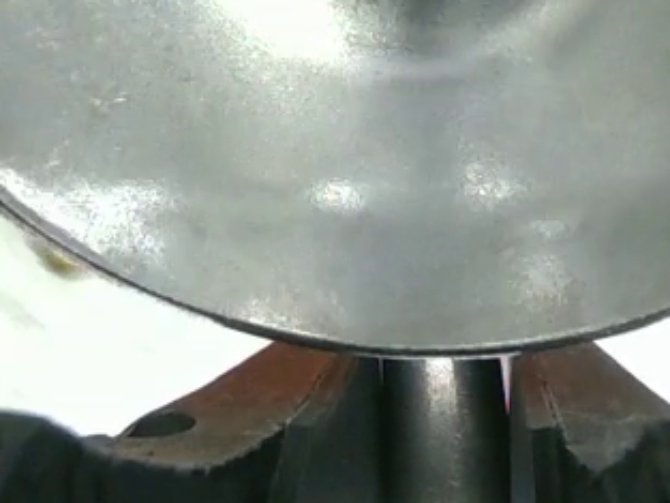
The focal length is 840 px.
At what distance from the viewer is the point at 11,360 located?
21.52 inches

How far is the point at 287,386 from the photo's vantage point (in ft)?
0.291

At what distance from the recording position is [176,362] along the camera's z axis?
0.636 m

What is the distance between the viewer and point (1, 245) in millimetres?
466

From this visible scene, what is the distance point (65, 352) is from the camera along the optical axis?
1.853 feet

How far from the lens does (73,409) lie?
0.620 metres

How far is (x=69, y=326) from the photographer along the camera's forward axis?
547 millimetres
